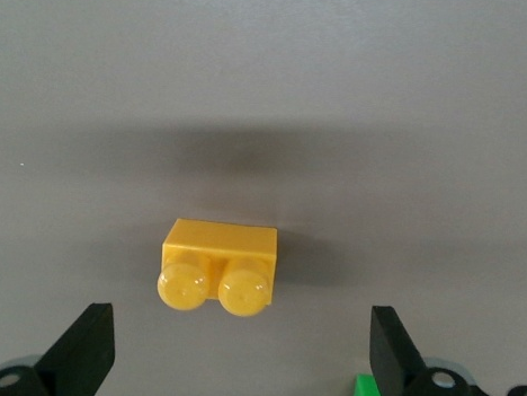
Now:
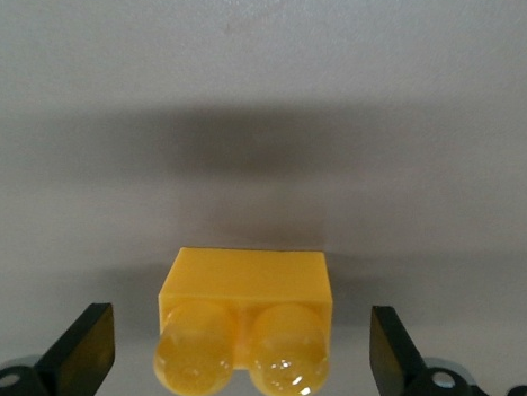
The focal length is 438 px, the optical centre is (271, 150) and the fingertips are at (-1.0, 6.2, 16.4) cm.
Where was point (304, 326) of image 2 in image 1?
[257, 271]
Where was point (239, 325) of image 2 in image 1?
[214, 268]
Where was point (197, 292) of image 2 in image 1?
[188, 246]
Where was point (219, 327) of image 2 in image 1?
[201, 268]
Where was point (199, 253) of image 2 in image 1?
[191, 222]
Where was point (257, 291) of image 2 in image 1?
[228, 248]
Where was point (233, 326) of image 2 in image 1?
[211, 268]
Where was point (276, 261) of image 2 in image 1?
[243, 231]
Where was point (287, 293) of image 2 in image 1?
[248, 251]
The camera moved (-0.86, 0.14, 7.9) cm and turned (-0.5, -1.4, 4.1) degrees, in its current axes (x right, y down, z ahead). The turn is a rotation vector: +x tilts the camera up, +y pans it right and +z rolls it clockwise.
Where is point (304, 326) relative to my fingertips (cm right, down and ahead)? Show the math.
Same point in image 1: (257, 271)
Lens distortion: small
Corrected for the turn = (257, 271) rotated by (0.5, 1.4, -4.1) degrees = (276, 267)
Parallax in y = 267 - 326 = -59 px
Pixels from centre = 267 - 150 = 117 px
Depth = (focal length * move down - pixels from centre * move ahead) / parallax = (438 * 0.14 - 117 * 7.9) / (-59) = (61.32 - 924.3) / (-59) = -862.98 / (-59) = 14.6 cm
Right of the camera = (x - centre x) * depth / focal length = (304 - 271) * 14.6 / 438 = 1.1 cm
Down from the camera = (y - centre y) * depth / focal length = (326 - 150) * 14.6 / 438 = 5.9 cm
From the fingertips = (right, down, depth) - fingertips = (1.1, 5.9, 14.6) - (-1.0, 6.2, 16.4) = (2.1, -0.3, -1.8) cm
Is that point where the fingertips would close? maybe
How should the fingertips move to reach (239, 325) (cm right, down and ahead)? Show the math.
Same point in image 1: (214, 268)
Lens distortion: small
Corrected for the turn = (214, 268) rotated by (0.5, 1.4, -4.1) degrees = (233, 267)
Parallax in y = 267 - 325 = -58 px
Pixels from centre = 267 - 150 = 117 px
Depth = (focal length * move down - pixels from centre * move ahead) / parallax = (438 * 0.14 - 117 * 7.9) / (-58) = (61.32 - 924.3) / (-58) = -862.98 / (-58) = 14.9 cm
Right of the camera = (x - centre x) * depth / focal length = (239 - 271) * 14.9 / 438 = -1.1 cm
Down from the camera = (y - centre y) * depth / focal length = (325 - 150) * 14.9 / 438 = 6.0 cm
From the fingertips = (right, down, depth) - fingertips = (-1.1, 6.0, 14.9) - (-1.0, 6.2, 16.4) = (-0.1, -0.2, -1.5) cm
Is that point where the fingertips would close? yes
